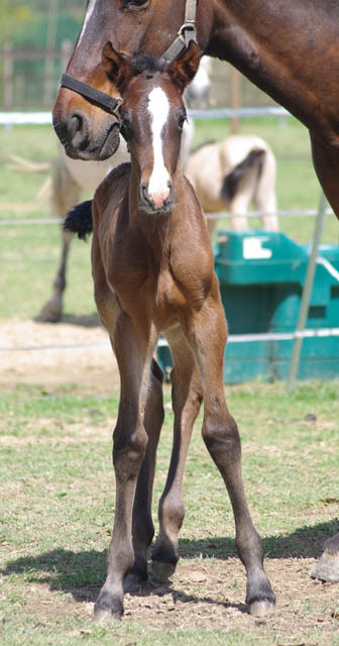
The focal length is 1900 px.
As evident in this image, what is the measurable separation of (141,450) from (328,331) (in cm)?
668

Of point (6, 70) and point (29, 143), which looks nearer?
point (29, 143)

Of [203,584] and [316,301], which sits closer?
[203,584]

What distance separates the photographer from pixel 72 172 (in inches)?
650

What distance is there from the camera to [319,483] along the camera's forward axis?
9641 millimetres

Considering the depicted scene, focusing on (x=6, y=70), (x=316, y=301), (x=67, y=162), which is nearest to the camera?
(x=316, y=301)

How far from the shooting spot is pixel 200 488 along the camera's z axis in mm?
9547

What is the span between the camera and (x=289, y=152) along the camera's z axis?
48625 mm

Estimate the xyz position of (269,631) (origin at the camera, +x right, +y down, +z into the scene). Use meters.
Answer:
(0.33, 1.02, 6.26)

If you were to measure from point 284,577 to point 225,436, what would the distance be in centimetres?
91

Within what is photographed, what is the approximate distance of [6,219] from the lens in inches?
1081

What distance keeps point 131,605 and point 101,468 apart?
335 centimetres

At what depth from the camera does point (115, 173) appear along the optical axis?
7992 mm

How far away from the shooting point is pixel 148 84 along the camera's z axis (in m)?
6.16

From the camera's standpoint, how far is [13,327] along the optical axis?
1708cm

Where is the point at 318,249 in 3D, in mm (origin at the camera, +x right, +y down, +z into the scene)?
(1052, -517, 13430)

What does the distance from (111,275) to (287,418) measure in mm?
5432

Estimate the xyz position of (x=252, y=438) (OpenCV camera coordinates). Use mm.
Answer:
(494, 685, 11266)

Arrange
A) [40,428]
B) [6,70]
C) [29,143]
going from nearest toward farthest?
[40,428]
[29,143]
[6,70]

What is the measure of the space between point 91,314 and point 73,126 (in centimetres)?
1209

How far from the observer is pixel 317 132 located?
7.36m

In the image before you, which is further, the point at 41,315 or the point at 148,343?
the point at 41,315

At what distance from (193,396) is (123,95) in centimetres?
162
